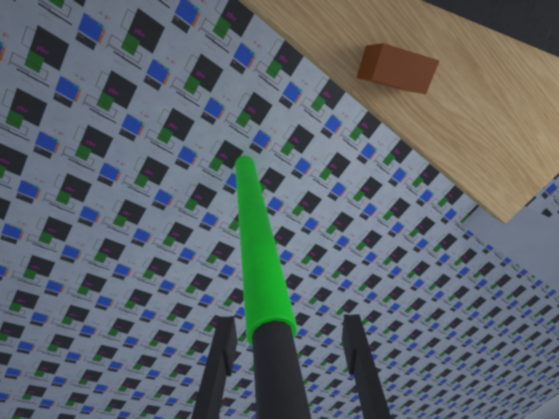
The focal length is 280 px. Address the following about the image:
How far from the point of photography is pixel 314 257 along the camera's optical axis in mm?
1632

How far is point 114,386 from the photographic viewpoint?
1.858 meters

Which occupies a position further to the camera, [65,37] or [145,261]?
[145,261]

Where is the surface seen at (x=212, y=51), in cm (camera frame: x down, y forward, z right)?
(-61.1, 108.7, -25.3)

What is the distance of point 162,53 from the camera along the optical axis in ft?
3.500

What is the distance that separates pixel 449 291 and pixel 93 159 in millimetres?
2284

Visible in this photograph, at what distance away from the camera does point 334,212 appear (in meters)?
1.510

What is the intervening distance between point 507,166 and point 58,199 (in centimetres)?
156.2

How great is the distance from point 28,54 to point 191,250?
0.992 metres

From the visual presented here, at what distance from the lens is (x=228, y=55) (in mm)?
1101

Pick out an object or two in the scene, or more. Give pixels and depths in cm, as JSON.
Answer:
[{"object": "block", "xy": [396, 68], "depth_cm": 29.6}]

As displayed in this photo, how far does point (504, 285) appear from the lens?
2.037 metres

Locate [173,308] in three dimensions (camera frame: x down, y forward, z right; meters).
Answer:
(0.575, 1.638, -0.608)

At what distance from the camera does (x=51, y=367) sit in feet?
5.562

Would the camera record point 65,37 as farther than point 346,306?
No

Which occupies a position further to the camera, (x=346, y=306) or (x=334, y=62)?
(x=346, y=306)

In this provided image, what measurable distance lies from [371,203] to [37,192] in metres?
1.570

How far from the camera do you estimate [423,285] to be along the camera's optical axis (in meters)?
1.896
